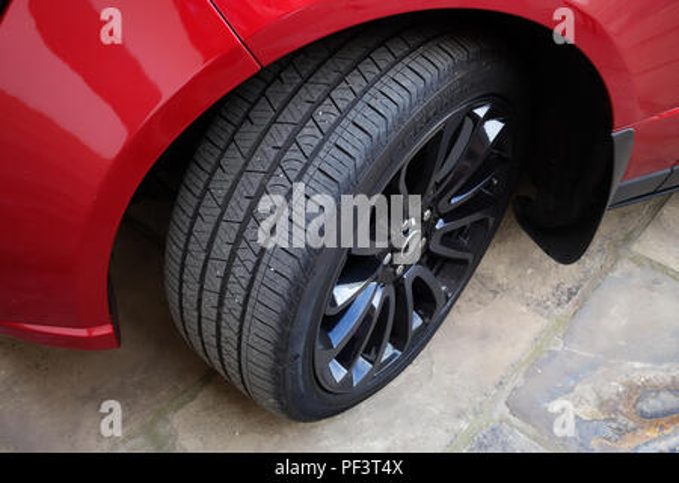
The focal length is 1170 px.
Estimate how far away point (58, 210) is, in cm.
173.9
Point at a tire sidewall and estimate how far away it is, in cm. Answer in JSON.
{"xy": [331, 260], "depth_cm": 192.0}
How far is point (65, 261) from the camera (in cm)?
179.1
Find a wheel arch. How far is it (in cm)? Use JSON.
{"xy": [365, 14], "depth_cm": 172.8}
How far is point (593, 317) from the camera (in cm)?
245.1
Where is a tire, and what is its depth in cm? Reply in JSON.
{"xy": [332, 154], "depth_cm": 184.8}
